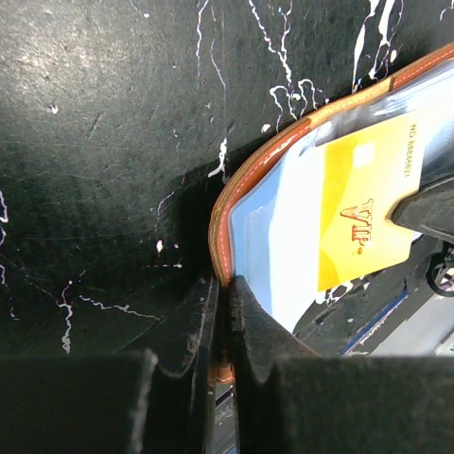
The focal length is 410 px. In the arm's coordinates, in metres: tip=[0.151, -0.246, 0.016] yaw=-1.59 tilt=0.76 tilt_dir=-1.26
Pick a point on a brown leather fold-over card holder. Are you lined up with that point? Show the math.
Brown leather fold-over card holder: at (280, 227)
Spot straight below the gripper: (214, 273)
Offset right in the picture ≈ 0.021 m
Offset up in the picture ≈ 0.017 m
Picture right, in the arm's axes = (cos(yaw), sin(yaw)) = (cos(-1.59), sin(-1.59)) = (-0.019, -1.000)
Picture up, in the arm's axes = (-sin(yaw), cos(yaw)) = (1.000, -0.019)
Move = offset right * picture right + offset up * picture up = 0.021 * (-0.019, -1.000) + 0.017 * (1.000, -0.019) = (0.017, -0.021) m
Goal = tip + move = (0.151, -0.246) + (0.017, -0.021) = (0.168, -0.267) m
Distance to move = sqrt(0.017^2 + (-0.021)^2) = 0.027 m
Lined up (within 0.02 m)? 0.027 >= 0.02, so no
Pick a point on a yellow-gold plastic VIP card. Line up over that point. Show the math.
Yellow-gold plastic VIP card: at (365, 203)
Spot straight below the gripper: (214, 273)
Offset right in the picture ≈ 0.069 m
Offset up in the picture ≈ 0.009 m
Picture right, in the arm's axes = (cos(yaw), sin(yaw)) = (cos(-1.59), sin(-1.59)) = (-0.019, -1.000)
Picture up, in the arm's axes = (-sin(yaw), cos(yaw)) = (1.000, -0.019)
Move = offset right * picture right + offset up * picture up = 0.069 * (-0.019, -1.000) + 0.009 * (1.000, -0.019) = (0.008, -0.069) m
Goal = tip + move = (0.151, -0.246) + (0.008, -0.069) = (0.159, -0.315) m
Distance to move = sqrt(0.008^2 + (-0.069)^2) = 0.069 m
Lined up before the move (within 0.02 m)? 0.069 >= 0.02, so no
